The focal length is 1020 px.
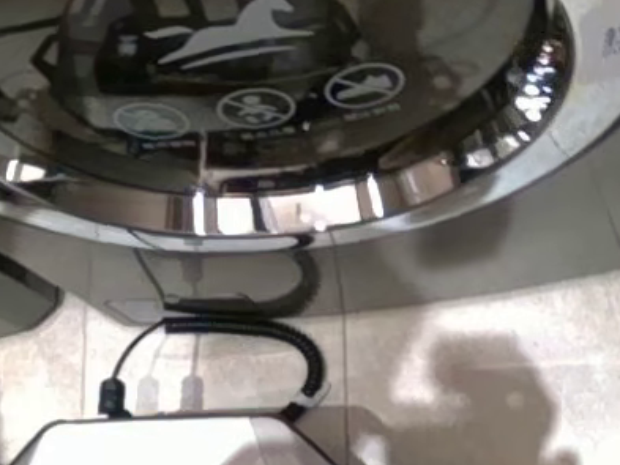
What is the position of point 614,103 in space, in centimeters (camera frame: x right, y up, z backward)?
(21.1, 8.8, -73.5)

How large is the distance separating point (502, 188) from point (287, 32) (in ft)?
0.91

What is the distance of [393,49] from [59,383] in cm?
76.4

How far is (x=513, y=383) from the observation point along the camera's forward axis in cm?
114.8

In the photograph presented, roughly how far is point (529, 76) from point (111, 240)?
1.240ft

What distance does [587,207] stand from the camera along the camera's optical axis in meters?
0.94

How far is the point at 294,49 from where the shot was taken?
65.2 centimetres

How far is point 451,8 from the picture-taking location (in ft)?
2.08

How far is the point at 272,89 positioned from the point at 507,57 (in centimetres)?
15.5

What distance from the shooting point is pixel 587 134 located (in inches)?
30.45

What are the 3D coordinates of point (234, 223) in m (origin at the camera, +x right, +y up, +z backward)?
(-0.063, 0.007, -0.854)

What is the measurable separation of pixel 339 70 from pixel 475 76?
96 millimetres

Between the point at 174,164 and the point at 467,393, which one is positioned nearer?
the point at 174,164

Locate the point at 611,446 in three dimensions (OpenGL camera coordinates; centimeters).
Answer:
(32.9, -23.5, -111.4)

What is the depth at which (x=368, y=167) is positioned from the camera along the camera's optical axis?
0.81 m

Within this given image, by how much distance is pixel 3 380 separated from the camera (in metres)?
1.28

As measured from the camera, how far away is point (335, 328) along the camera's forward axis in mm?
1199

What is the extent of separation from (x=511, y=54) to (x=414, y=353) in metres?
0.55

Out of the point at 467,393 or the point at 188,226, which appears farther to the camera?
the point at 467,393

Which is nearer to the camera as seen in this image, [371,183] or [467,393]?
[371,183]

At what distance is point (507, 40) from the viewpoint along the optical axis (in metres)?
0.68
